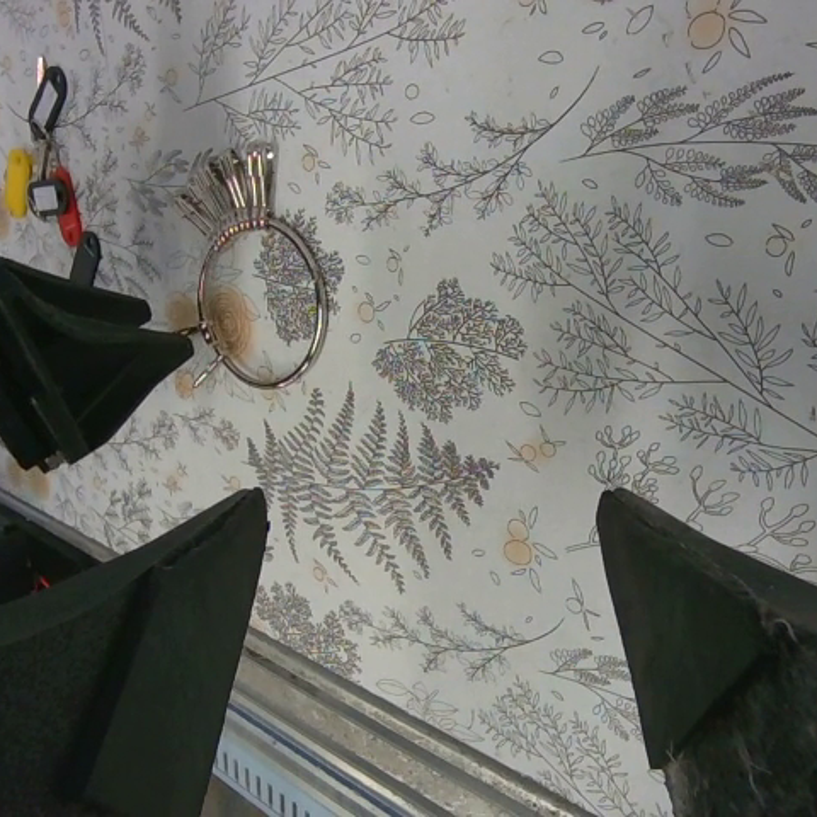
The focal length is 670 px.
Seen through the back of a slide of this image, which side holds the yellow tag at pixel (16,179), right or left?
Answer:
right
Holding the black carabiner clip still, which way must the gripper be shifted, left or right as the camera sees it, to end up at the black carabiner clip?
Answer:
left
